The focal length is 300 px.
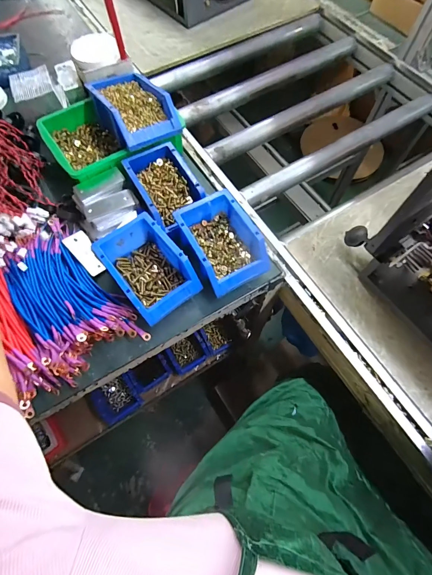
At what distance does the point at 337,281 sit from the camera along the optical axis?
555 millimetres

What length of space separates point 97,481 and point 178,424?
0.32 m

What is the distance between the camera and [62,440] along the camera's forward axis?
2.450 feet

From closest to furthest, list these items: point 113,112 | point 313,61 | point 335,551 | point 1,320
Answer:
point 335,551 → point 1,320 → point 113,112 → point 313,61

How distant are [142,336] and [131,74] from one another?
54.7cm

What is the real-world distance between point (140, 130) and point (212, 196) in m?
0.20

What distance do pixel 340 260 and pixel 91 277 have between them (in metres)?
0.45

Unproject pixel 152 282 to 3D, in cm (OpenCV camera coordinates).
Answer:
(-11.0, -0.9, 51.0)

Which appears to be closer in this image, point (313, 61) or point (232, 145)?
point (232, 145)

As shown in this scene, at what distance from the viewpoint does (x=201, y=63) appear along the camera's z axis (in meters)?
0.83

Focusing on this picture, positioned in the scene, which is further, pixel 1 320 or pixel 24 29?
pixel 24 29

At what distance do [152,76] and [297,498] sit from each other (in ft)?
3.21

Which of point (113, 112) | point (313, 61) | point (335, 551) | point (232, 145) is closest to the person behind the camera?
point (335, 551)

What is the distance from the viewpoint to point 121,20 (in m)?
0.89

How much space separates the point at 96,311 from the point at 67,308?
4.6cm

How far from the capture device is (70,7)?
2.999 feet

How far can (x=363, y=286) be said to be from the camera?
1.770ft

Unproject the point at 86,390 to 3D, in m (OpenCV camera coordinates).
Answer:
(-0.199, 0.158, 0.457)

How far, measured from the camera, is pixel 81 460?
1.05 meters

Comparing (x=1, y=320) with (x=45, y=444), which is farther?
(x=45, y=444)

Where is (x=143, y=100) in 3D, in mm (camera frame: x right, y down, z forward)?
(-143, -370, 587)

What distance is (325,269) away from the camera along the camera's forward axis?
559mm

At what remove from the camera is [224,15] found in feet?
2.93
